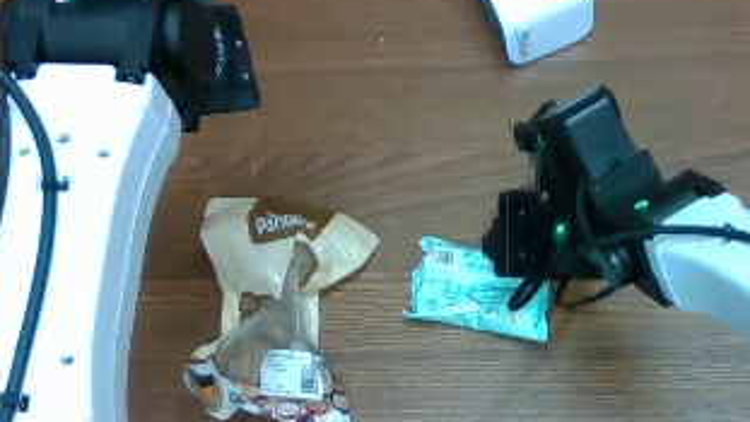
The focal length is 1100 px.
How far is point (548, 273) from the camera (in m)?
0.855
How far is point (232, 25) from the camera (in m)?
0.716
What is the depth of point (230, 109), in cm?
70.0
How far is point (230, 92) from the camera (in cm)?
69.3
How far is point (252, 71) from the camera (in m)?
0.718
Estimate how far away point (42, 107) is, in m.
0.477
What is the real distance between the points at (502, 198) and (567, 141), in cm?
10.2
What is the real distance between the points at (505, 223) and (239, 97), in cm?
21.9
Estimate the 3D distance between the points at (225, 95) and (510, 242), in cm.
24.2
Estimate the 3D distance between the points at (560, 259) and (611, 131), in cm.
12.6
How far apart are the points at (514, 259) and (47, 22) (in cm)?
41.1
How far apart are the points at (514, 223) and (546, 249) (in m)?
0.032
